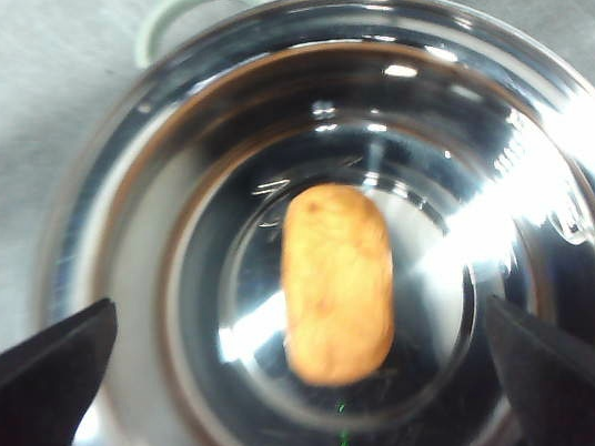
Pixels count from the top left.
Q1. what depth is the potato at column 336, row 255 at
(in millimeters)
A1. 221 millimeters

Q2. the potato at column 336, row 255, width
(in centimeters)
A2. 4.9 centimeters

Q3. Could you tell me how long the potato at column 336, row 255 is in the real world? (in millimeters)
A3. 90 millimeters

